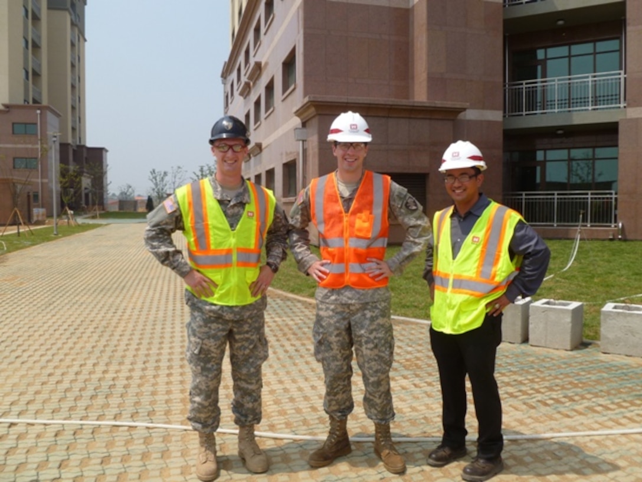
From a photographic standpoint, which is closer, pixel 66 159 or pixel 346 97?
pixel 346 97

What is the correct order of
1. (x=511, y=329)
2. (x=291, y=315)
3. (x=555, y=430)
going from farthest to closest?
1. (x=291, y=315)
2. (x=511, y=329)
3. (x=555, y=430)

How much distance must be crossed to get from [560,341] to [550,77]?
1882cm

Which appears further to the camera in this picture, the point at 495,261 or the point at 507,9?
the point at 507,9

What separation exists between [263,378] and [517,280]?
10.1ft

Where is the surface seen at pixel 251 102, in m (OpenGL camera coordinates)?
(-3.92, 7.76, -32.59)

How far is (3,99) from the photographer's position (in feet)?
167

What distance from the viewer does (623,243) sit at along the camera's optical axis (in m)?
19.1

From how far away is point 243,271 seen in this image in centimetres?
379

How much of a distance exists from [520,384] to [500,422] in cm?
188

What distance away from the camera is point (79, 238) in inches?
1045

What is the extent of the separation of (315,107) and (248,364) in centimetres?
1451

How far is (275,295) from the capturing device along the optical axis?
10.6 meters

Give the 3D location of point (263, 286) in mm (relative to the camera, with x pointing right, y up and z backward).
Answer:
(-382, -300, -3859)

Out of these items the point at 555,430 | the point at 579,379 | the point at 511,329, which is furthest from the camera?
the point at 511,329

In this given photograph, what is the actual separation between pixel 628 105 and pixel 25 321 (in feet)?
65.2

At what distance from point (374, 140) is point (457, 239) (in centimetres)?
1465

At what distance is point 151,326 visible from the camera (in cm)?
819

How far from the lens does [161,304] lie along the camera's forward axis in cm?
993

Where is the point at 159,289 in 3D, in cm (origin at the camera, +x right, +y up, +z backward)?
(-321, -97, -1154)

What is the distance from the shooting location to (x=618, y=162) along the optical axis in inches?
840

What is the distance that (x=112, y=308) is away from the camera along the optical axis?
31.4 feet

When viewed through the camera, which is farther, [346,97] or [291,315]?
[346,97]
